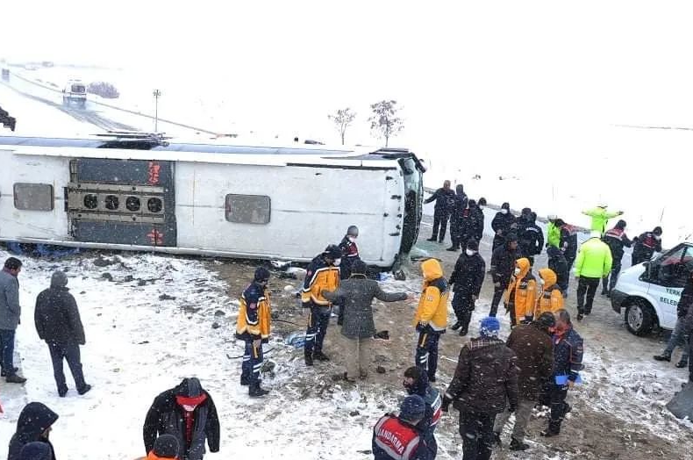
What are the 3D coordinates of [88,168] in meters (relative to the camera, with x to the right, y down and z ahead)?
(-5.41, -1.27, 12.79)

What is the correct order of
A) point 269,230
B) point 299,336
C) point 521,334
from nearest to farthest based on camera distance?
point 521,334 < point 299,336 < point 269,230

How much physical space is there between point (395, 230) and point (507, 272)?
250cm

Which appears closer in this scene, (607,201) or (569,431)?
(569,431)

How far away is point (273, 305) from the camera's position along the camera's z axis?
11.2 meters

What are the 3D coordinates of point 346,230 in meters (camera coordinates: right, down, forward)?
(-0.01, 0.01, 12.73)

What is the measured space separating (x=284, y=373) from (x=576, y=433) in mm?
3874

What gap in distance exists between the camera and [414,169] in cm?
1382

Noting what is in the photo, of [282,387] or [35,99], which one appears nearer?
[282,387]

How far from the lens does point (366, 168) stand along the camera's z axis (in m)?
12.5

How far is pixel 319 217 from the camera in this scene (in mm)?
12704

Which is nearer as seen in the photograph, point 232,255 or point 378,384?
point 378,384

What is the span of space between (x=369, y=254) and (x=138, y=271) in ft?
15.7

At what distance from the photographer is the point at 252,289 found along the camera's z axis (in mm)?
7585

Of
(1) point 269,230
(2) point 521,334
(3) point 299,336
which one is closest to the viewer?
(2) point 521,334

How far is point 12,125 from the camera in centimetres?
1896

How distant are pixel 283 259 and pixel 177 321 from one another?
10.8 feet

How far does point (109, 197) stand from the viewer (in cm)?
1291

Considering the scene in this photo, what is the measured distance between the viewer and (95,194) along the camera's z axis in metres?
12.9

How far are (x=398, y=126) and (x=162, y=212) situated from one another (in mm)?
31382

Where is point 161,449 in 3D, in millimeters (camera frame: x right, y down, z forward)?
(-1260, 1493, 4115)

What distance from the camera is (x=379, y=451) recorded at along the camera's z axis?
4.84 meters

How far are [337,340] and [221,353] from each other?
6.17ft
